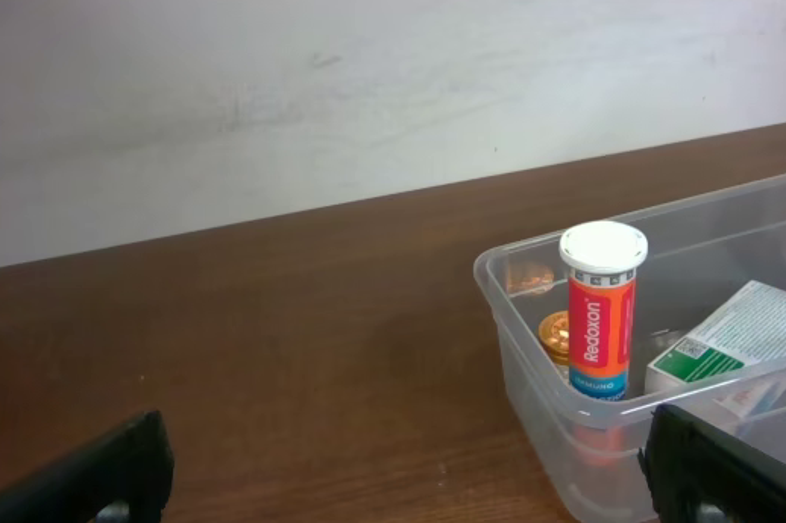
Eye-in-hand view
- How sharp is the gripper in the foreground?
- Blurry, out of focus
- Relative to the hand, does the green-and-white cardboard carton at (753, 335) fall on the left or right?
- right
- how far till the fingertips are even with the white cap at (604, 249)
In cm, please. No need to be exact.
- approximately 11 cm
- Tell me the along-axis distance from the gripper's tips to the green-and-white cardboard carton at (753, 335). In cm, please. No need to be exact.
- approximately 17 cm
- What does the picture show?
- A clear plastic bin holding a Redoxon tube, a green-and-white box and a gold-coloured round item sits on a dark brown wooden surface by a pale wall, with black gripper fingers at the bottom.
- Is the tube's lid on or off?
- On
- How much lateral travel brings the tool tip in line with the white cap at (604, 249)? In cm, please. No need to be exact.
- 8 cm to the right
